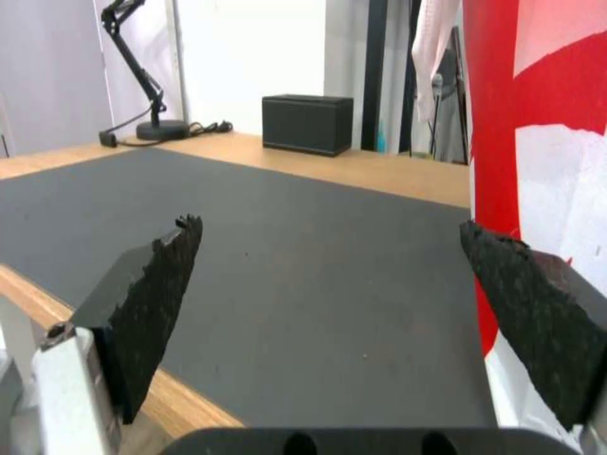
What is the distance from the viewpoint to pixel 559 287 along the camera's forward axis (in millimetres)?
81

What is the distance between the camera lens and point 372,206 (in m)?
0.476

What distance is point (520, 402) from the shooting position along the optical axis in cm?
16.3

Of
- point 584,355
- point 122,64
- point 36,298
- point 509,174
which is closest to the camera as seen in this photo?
point 584,355

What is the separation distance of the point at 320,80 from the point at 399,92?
684mm

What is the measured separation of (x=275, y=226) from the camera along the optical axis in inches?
16.62

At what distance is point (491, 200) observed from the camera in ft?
0.575

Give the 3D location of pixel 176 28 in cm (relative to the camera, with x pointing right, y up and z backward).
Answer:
(-42.4, 50.2, -102.4)

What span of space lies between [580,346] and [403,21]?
142.8 cm

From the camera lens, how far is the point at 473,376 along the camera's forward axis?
22.1 cm

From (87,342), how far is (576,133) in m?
0.181

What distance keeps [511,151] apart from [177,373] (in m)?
0.239

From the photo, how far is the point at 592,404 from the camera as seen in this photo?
7.5cm

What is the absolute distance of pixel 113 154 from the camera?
2.379 feet

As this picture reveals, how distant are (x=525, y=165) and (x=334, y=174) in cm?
47.0

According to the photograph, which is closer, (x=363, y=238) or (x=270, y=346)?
(x=270, y=346)

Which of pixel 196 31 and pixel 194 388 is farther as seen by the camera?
pixel 196 31

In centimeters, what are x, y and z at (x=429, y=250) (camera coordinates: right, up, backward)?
(15.0, -2.0, -36.8)

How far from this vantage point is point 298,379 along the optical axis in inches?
8.71

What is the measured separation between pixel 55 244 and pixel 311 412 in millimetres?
362

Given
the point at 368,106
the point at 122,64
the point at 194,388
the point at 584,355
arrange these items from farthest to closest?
the point at 122,64 > the point at 368,106 > the point at 194,388 > the point at 584,355

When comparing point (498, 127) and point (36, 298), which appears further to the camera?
point (36, 298)

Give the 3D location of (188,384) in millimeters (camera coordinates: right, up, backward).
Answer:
(-83, -83, -220)
